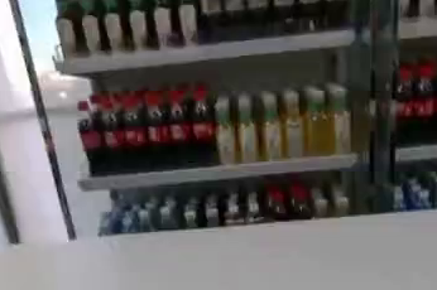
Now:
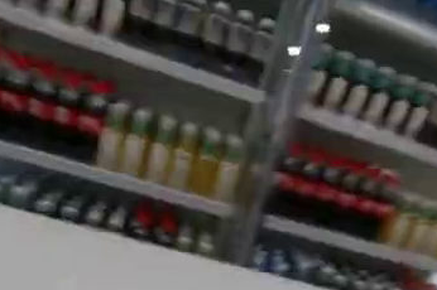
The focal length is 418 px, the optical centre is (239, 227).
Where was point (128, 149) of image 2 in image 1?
[242, 139]
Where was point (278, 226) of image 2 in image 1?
[410, 156]
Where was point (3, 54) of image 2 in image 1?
[112, 100]
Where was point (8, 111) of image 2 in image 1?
[134, 146]
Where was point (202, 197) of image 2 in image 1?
[324, 156]
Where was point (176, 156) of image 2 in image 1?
[287, 128]
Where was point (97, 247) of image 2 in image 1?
[292, 237]
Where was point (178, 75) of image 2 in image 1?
[264, 50]
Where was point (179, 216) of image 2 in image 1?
[308, 181]
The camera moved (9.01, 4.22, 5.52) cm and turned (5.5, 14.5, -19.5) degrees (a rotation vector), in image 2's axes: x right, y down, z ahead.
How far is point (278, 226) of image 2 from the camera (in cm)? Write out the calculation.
In image 1: (410, 156)
Lens distortion: small
With the camera's turn undone = (410, 156) rotated by (-5.5, -14.5, 19.5) degrees = (303, 239)
Shift in x = 303 - 278 = 25 px
Pixels from centre = 303 - 239 = 64 px
Depth = (focal length * move right - pixels from centre * move ahead) / shift = (418 * 9.01 - 64 * 5.52) / 25 = (3766.18 - 353.28) / 25 = 3412.9 / 25 = 136.5 cm
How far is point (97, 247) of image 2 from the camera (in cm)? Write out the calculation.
In image 1: (292, 237)
Lens distortion: small
With the camera's turn undone = (292, 237) rotated by (-5.5, -14.5, 19.5) degrees = (174, 276)
Shift in x = 174 - 97 = 77 px
Pixels from centre = 174 - 239 = -65 px
Depth = (focal length * move right - pixels from centre * move ahead) / shift = (418 * 9.01 - (-65) * 5.52) / 77 = (3766.18 - (-358.8)) / 77 = 4124.98 / 77 = 53.6 cm
